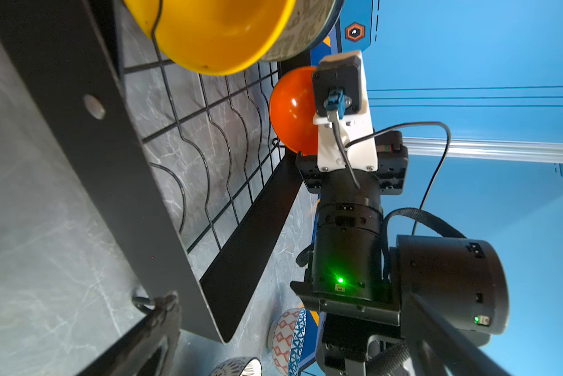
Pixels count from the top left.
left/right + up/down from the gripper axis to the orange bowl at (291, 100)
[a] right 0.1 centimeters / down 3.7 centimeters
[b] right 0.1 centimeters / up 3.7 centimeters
b
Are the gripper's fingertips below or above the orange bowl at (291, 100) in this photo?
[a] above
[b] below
b
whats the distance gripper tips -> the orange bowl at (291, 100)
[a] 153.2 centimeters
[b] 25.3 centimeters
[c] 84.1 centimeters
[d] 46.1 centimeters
b
